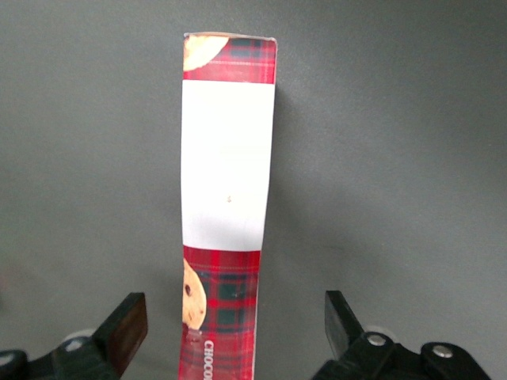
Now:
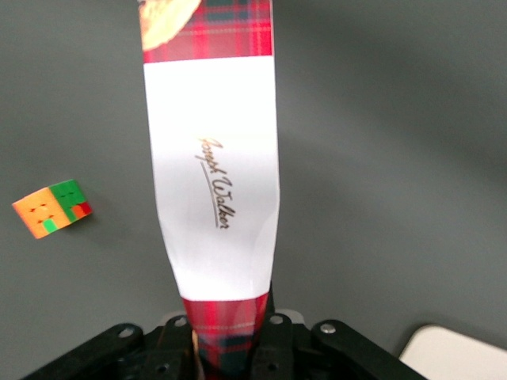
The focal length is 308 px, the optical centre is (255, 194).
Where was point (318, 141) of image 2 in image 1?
[442, 229]
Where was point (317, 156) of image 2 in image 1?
[434, 256]
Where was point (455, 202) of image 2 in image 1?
out of view
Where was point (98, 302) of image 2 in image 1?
out of view
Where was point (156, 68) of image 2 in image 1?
moved
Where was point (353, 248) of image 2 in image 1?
out of view
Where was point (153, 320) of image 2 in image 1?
out of view
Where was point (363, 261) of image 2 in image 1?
out of view
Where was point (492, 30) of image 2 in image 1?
out of view
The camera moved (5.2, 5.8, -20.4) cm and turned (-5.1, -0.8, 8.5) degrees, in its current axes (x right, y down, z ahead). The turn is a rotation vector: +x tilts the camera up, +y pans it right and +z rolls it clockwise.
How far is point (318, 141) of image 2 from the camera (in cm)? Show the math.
In image 1: (442, 229)
Lens distortion: small
With the camera's turn undone = (442, 229) rotated by (5.1, 0.8, -8.5) degrees = (449, 173)
Parallax in x = 449 − 318 = 131 px
Pixels from centre = 449 − 255 = 194 px
Depth = (focal length × move right − pixels from centre × move ahead) ÷ parallax = (308 × 5.2 − 194 × (-20.4)) ÷ 131 = (1601.6 − (-3957.6)) ÷ 131 = 5559.2 ÷ 131 = 42.4 cm
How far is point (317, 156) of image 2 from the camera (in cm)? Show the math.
In image 1: (434, 256)
Lens distortion: small
With the camera's turn undone = (434, 256) rotated by (5.1, 0.8, -8.5) degrees = (443, 201)
Parallax in x = 443 − 317 = 126 px
Pixels from centre = 443 − 255 = 188 px
Depth = (focal length × move right − pixels from centre × move ahead) ÷ parallax = (308 × 5.2 − 188 × (-20.4)) ÷ 126 = (1601.6 − (-3835.2)) ÷ 126 = 5436.8 ÷ 126 = 43.1 cm
